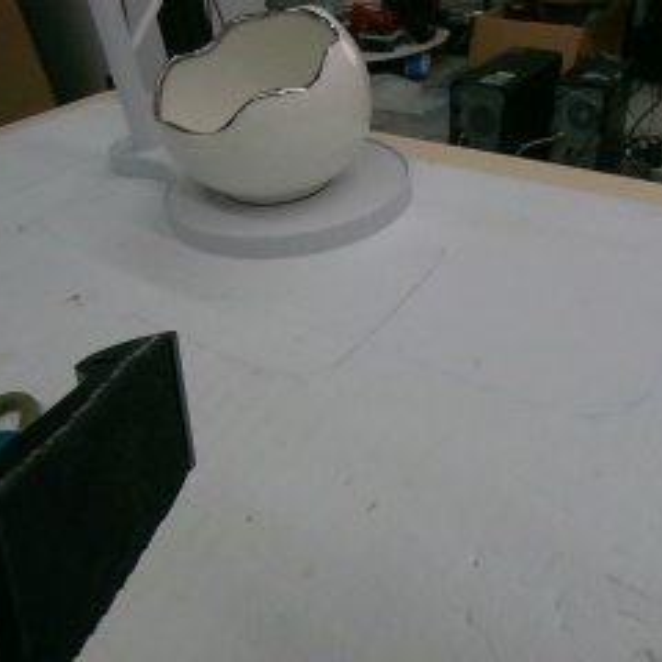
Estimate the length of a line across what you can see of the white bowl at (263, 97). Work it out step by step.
True span ≈ 12.5 cm
Edges: (179, 165), (360, 53)
Span in the image = √((360 - 179)² + (165 - 53)²) = 213 px
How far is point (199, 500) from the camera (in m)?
0.223
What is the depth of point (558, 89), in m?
1.639
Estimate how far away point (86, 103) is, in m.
0.607
